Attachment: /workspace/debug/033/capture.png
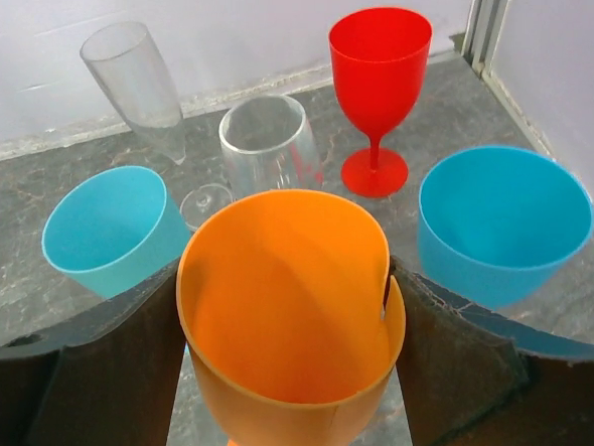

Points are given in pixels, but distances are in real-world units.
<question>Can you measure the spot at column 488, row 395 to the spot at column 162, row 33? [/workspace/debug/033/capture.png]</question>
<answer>20.6 inches.</answer>
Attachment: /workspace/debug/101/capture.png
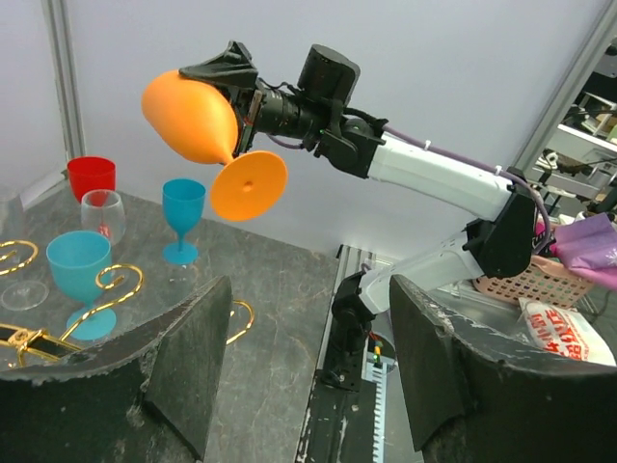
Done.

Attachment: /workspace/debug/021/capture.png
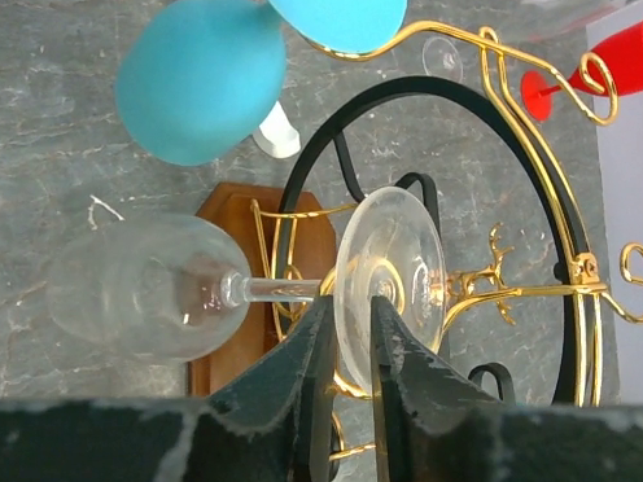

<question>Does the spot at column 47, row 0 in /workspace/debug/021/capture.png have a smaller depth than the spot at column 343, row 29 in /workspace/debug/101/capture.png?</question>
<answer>Yes.</answer>
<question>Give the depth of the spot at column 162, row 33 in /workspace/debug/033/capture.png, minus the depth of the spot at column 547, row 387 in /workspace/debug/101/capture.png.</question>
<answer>16.9 inches.</answer>
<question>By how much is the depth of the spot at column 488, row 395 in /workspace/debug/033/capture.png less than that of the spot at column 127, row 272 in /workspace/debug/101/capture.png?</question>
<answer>26.6 inches.</answer>
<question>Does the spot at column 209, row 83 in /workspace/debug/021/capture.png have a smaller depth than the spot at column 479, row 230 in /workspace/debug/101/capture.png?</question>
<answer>Yes.</answer>
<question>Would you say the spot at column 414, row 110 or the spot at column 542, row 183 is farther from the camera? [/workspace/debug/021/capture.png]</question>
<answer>The spot at column 414, row 110.</answer>
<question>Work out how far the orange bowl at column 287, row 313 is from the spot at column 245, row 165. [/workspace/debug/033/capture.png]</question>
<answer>4.4 inches.</answer>
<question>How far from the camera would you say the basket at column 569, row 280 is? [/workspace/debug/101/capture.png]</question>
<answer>33.7 inches.</answer>
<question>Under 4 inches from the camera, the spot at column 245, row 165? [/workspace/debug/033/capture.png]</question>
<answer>No.</answer>
